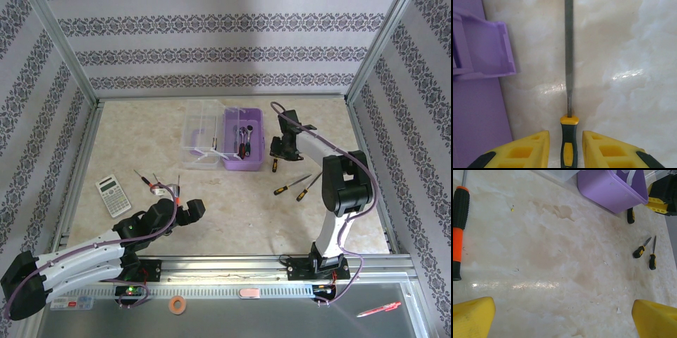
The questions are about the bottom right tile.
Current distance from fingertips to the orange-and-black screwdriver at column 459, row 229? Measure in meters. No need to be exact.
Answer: My estimate: 0.12 meters.
